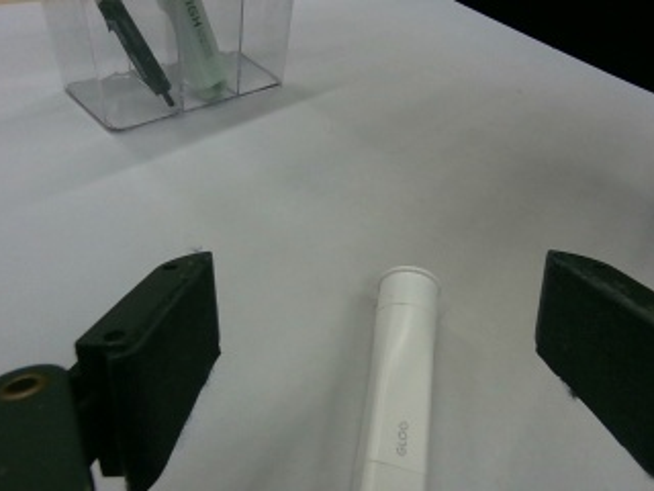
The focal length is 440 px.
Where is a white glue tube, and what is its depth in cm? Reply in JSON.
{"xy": [395, 426], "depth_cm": 13.5}
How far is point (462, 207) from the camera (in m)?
0.256
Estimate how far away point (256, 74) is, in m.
0.288
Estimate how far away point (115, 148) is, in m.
0.231
